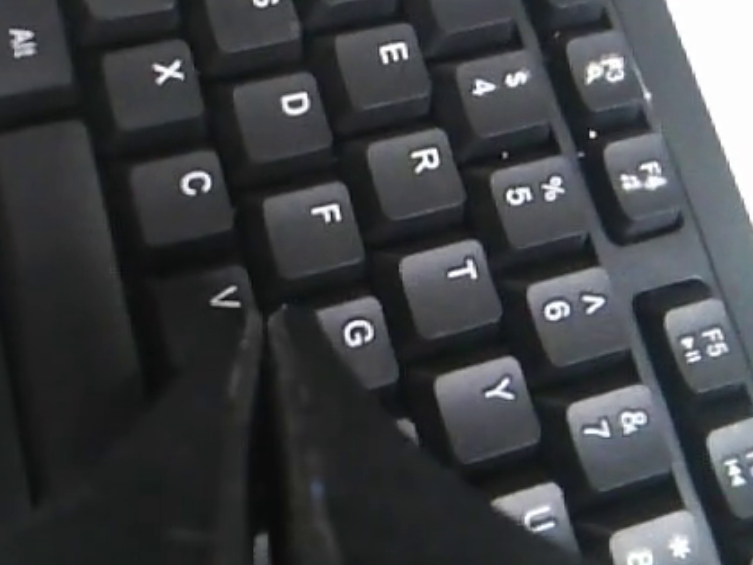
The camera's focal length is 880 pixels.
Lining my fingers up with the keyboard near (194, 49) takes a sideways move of 1.0 centimeters to the left.
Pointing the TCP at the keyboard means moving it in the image up.
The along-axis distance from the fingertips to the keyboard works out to 4.3 centimeters.
